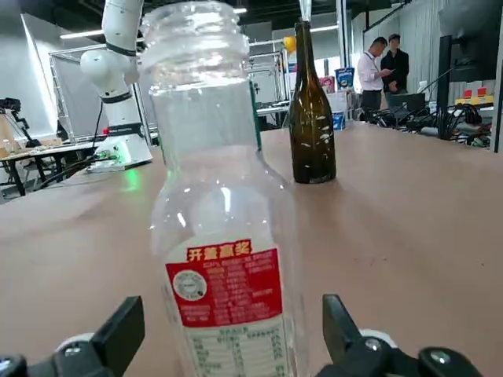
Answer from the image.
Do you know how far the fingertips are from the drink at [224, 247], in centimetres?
That's about 5.9 centimetres.
